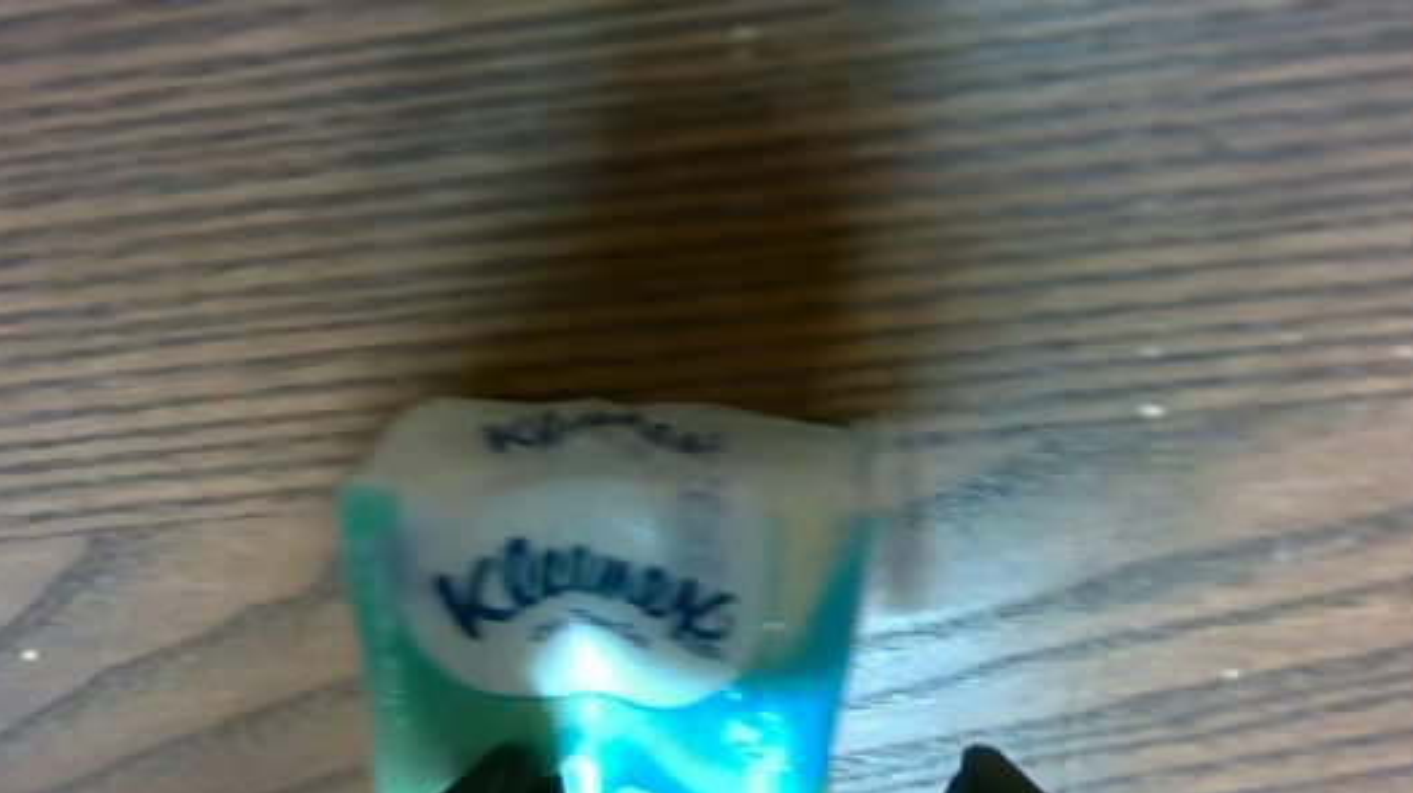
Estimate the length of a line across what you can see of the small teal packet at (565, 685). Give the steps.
Real size ~ 5.0 cm
Edge pixels: (366, 682), (838, 691)
Size in the image = sqrt((838 - 366)**2 + (691 - 682)**2) = 472 px
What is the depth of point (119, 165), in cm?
9.2
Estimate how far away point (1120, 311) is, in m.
0.094
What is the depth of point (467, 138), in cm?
8.9
